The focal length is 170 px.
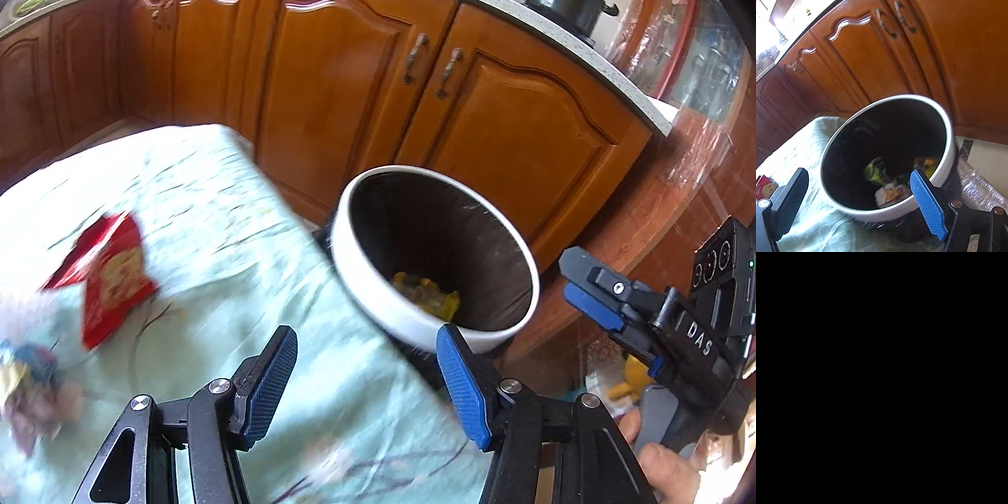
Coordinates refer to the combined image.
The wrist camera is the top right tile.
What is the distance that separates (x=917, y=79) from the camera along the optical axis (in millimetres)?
594

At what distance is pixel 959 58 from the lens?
432mm

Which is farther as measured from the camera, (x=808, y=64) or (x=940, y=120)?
(x=808, y=64)

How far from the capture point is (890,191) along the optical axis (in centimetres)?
25.3

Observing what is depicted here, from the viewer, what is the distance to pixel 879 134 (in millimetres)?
326

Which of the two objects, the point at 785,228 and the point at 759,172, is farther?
the point at 759,172

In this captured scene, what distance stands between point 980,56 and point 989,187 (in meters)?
0.355

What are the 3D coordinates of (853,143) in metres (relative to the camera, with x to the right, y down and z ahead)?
(-0.053, 0.033, 0.307)

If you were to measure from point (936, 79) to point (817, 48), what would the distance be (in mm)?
631

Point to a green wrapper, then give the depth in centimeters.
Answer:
(873,172), 30.9 centimeters

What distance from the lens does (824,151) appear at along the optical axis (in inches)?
10.52

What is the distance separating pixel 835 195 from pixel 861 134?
136 millimetres

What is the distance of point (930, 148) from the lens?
0.313 m

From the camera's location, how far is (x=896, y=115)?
11.97 inches

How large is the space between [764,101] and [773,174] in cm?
126.8

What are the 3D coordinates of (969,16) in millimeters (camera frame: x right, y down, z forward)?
(237, -274, 308)

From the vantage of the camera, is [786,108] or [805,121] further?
[805,121]

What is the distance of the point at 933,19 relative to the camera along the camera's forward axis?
377mm
